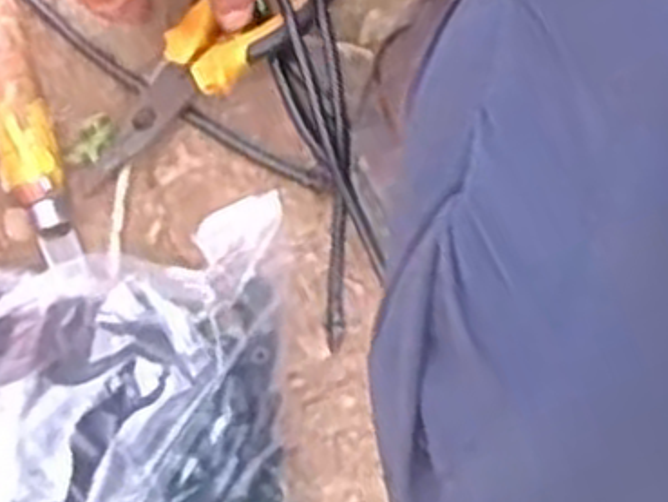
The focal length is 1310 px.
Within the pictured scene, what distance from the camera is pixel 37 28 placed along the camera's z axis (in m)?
0.607

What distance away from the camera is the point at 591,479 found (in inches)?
8.00

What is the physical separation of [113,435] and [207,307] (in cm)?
6.0

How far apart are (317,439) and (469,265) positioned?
0.339 metres

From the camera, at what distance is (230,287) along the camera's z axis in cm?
50.5

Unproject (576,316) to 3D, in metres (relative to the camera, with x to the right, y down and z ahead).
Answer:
(0.040, 0.011, 0.216)

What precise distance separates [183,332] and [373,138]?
11.7 cm

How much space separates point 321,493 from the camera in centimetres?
56.4

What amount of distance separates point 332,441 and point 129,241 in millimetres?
129

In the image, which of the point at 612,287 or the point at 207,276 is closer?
the point at 612,287

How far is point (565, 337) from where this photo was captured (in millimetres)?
216

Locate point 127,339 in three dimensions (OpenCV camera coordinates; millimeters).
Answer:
(-81, 35, 517)

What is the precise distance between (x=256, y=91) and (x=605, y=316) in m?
0.407

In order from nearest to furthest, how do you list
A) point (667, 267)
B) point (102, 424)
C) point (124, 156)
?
point (667, 267) → point (102, 424) → point (124, 156)

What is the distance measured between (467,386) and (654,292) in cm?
3.8

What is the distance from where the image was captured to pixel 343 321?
22.74 inches

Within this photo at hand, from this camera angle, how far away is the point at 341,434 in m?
0.573

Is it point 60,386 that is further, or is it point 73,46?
point 73,46

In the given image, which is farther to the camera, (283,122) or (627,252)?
(283,122)

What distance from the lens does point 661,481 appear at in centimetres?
19.8

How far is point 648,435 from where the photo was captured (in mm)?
202

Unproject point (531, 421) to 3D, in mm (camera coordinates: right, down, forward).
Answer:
(32, 28, 213)

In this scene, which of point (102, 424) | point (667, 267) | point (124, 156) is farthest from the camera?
point (124, 156)
